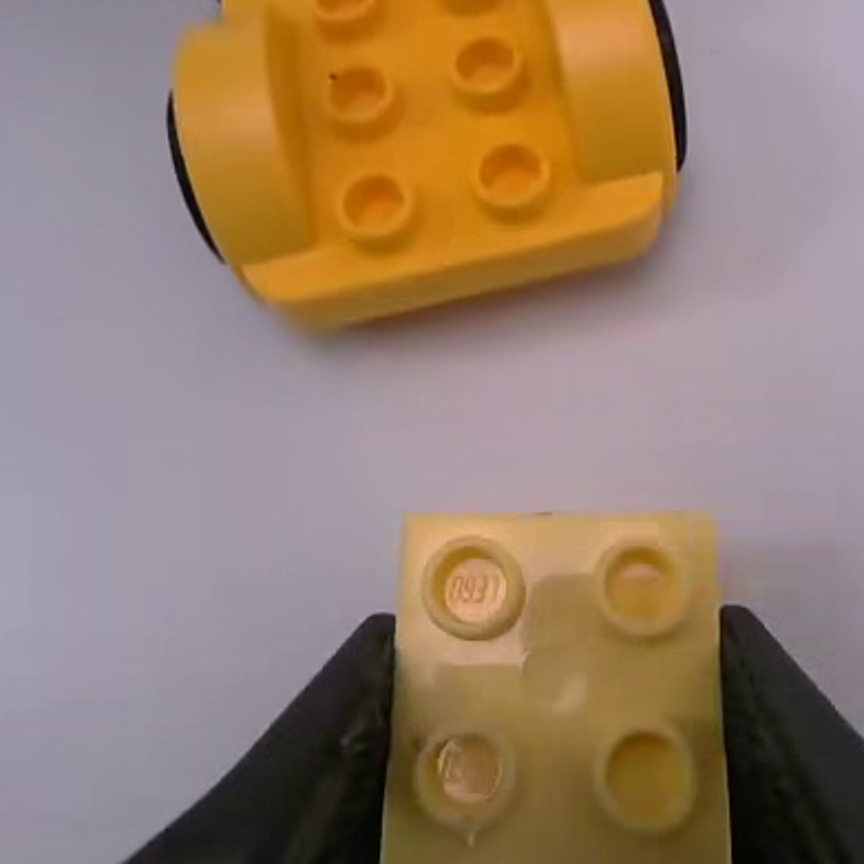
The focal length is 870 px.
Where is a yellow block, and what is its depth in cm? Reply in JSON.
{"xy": [560, 730], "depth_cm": 8.1}
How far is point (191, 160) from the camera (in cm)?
9.5
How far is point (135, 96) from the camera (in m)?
0.14
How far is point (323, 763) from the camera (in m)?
0.06
